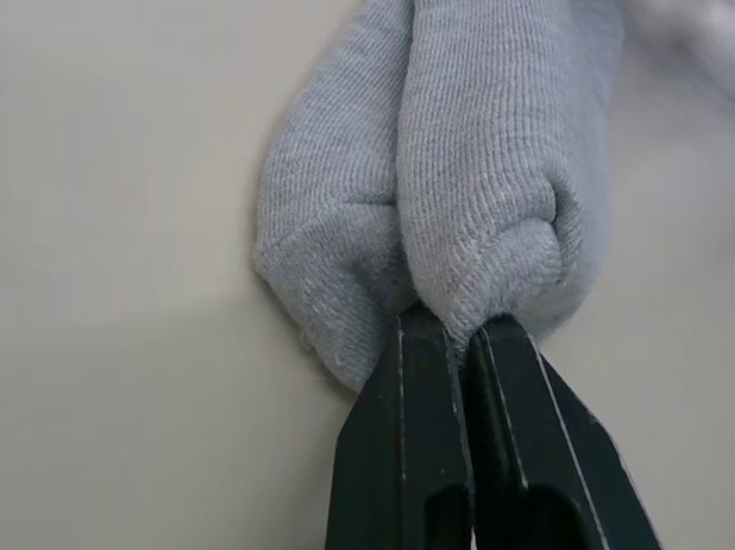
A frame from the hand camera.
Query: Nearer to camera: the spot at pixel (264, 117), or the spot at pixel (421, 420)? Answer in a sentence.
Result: Looking at the spot at pixel (264, 117) and the spot at pixel (421, 420), what sits nearer the lens is the spot at pixel (421, 420).
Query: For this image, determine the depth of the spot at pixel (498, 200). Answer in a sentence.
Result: Looking through the camera, the spot at pixel (498, 200) is about 8.5cm away.
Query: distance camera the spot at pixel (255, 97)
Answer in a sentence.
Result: The range from the camera to the spot at pixel (255, 97) is 12.1cm.
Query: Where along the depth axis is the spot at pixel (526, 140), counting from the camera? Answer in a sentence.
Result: From the viewpoint of this photo, the spot at pixel (526, 140) is 9.3cm away.
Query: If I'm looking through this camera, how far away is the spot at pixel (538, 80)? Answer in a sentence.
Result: The picture puts the spot at pixel (538, 80) at a depth of 10.5cm.
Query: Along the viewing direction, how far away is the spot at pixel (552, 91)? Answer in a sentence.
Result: Measured from the camera, the spot at pixel (552, 91) is 10.4cm away.
